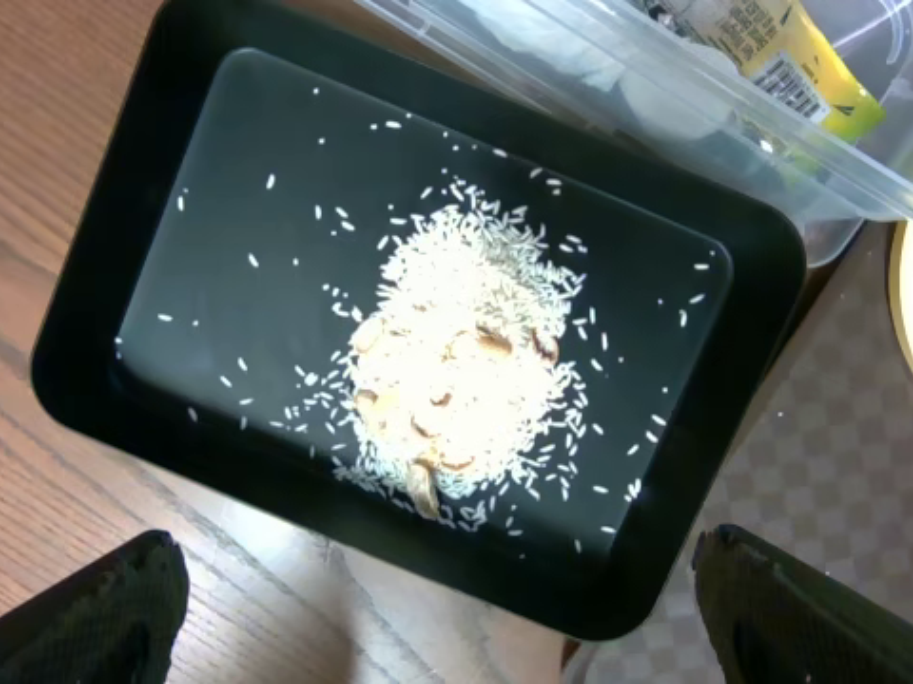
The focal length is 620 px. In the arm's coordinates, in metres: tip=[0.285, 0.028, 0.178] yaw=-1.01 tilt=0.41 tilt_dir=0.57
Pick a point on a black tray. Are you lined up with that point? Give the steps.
Black tray: pixel (259, 84)
Where the gripper would land: (432, 398)
Error right in the picture ≈ -0.079 m
Error up in the picture ≈ 0.139 m
Picture right, in the arm's axes = (cos(yaw), sin(yaw)) = (cos(-1.01), sin(-1.01)) = (0.532, -0.847)
Picture up, in the arm's axes = (-sin(yaw), cos(yaw)) = (0.847, 0.532)
Move = error right × picture right + error up × picture up = -0.079 × (0.532, -0.847) + 0.139 × (0.847, 0.532) = (0.076, 0.141) m
Target = tip + move = (0.285, 0.028) + (0.076, 0.141) = (0.361, 0.169) m
Length of the move = √(0.076² + 0.141²) = 0.160 m
Lined up (within 0.02 m)? 0.160 ≥ 0.02, so no
